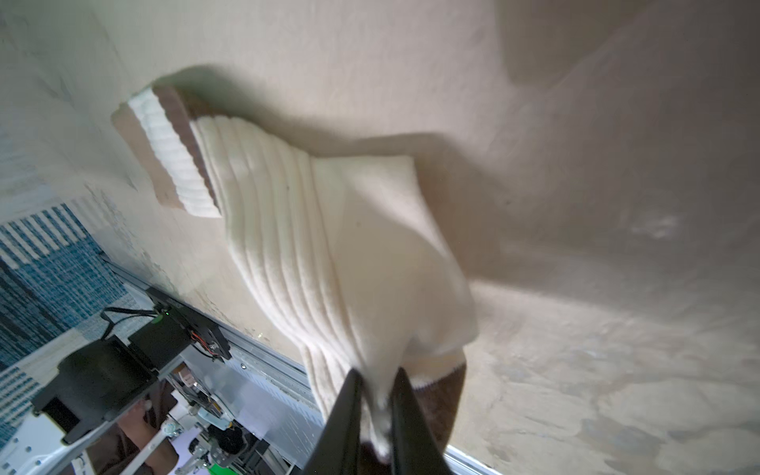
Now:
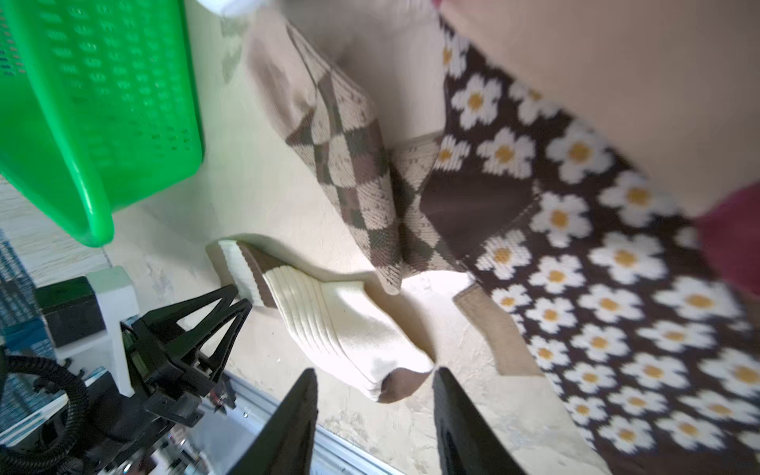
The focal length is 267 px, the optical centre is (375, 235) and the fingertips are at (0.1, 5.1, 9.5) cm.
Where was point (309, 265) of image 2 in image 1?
[291, 121]
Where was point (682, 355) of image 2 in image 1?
out of view
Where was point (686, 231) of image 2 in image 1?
out of view
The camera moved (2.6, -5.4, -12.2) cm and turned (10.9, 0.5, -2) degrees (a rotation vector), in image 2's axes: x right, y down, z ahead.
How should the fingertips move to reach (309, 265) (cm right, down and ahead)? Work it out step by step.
In image 1: (291, 121)
Lens distortion: small
Without the rotation = (291, 121) rotated by (-10.9, -0.5, 2) degrees = (297, 174)
Parallax in y = 174 - 265 = -91 px
Pixels from centre = 174 - 235 = -61 px
Depth = (focal length · move down - pixels from centre · move ahead) / parallax = (267 · (-5.4) - (-61) · (-12.2)) / (-91) = (-1441.8 - 744.2) / (-91) = -2186 / (-91) = 24.0 cm
Right of the camera ≈ -5.9 cm
Down from the camera ≈ 2.5 cm
Offset = (right, down, depth) - fingertips = (-5.9, 2.5, 24.0) - (0.1, 5.1, 9.5) = (-6.0, -2.6, 14.5) cm
Between the fingers? no
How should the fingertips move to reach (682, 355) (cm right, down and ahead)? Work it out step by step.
In image 1: out of view, so can't triangulate
Depth by eye ≈ 11.6 cm
Right of the camera ≈ 13.4 cm
Down from the camera ≈ 4.9 cm
Offset = (right, down, depth) - fingertips = (13.4, 4.9, 11.6) - (0.1, 5.1, 9.5) = (13.3, -0.2, 2.1) cm
Between the fingers? no
